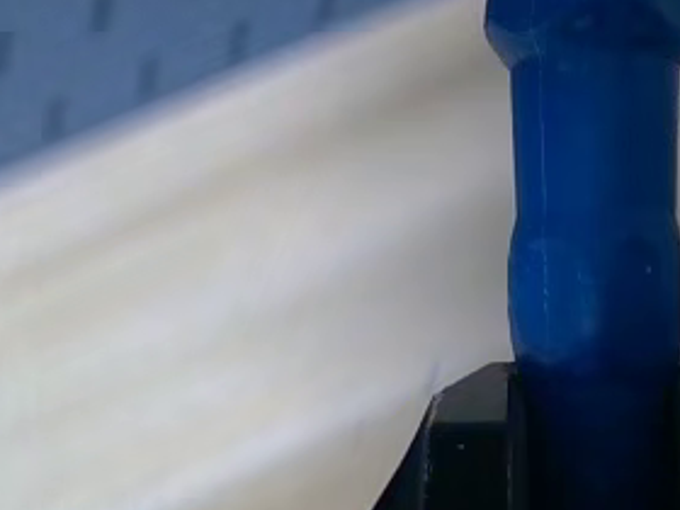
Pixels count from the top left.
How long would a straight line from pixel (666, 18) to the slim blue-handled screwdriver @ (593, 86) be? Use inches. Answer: 0.4 in
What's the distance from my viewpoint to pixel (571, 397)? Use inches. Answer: 3.4 in
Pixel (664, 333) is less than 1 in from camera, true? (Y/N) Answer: N
